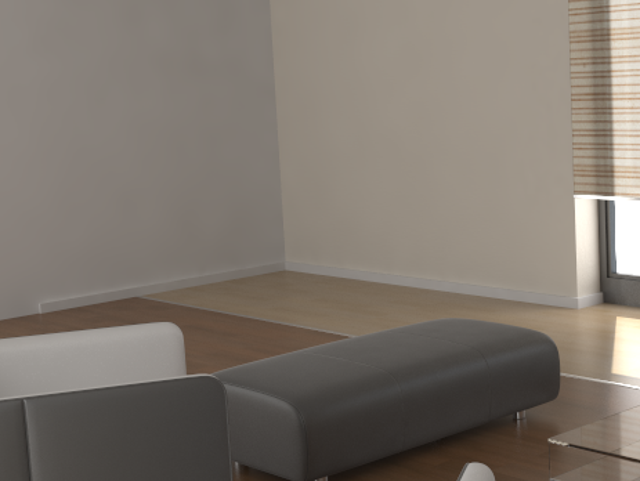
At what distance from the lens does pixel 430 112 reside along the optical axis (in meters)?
7.58

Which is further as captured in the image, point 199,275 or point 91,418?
point 199,275

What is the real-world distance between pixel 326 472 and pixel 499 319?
283 cm

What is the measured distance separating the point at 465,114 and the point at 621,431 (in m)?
4.09

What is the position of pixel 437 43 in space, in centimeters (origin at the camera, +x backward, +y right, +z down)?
(-746, 72, -120)

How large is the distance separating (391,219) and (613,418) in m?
4.43

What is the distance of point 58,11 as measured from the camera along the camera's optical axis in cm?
771

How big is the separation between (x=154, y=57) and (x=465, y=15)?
7.01ft

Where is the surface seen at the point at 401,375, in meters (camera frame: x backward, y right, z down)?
(-4.24, 0.28, 0.47)

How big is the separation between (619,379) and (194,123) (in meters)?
4.05

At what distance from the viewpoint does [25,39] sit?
24.9 feet

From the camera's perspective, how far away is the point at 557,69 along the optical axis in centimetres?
675

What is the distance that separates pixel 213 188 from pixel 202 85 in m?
0.71

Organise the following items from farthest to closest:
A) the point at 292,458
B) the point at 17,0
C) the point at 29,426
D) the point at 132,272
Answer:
the point at 132,272 > the point at 17,0 > the point at 292,458 > the point at 29,426

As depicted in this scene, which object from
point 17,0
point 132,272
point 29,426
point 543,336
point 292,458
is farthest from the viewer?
point 132,272

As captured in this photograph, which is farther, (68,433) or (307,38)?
(307,38)

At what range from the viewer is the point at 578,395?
501cm

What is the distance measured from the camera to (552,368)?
4.70 m

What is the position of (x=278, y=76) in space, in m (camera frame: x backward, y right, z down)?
(-8.72, -0.29, -1.16)

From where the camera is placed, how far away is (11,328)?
24.0 ft

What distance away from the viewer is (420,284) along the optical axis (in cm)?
782

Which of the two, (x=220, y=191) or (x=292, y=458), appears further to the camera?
(x=220, y=191)

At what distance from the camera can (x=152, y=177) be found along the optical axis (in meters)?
8.20
